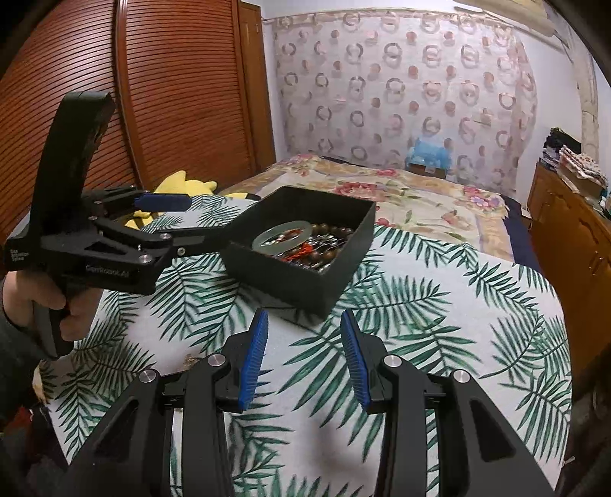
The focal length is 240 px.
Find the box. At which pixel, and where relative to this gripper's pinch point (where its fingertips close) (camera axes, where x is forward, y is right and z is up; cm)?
[290,283], offset (6.6, -1.3, 1.6)

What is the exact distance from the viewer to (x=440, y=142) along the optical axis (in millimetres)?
1511

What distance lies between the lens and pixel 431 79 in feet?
4.011

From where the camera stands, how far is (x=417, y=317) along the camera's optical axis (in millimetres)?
192

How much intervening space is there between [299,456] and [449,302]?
0.622 feet

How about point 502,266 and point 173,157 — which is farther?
point 173,157

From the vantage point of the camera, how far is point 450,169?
5.148ft

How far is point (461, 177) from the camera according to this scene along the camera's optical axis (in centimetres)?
155.1

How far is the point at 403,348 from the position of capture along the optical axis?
0.171 metres

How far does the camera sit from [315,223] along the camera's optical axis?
298 mm

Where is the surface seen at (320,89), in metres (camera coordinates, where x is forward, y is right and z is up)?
(1.694, 0.145, 1.494)

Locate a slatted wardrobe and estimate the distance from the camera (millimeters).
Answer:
(172, 96), 732 millimeters

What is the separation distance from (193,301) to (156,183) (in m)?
0.878

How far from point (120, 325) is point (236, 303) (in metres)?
0.156

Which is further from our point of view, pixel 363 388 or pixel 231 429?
pixel 231 429

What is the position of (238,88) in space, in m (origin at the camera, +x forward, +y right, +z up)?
(1.031, -0.371, 0.953)

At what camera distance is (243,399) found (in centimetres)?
6.2

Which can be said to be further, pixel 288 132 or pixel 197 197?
pixel 288 132

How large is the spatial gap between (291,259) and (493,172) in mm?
2023
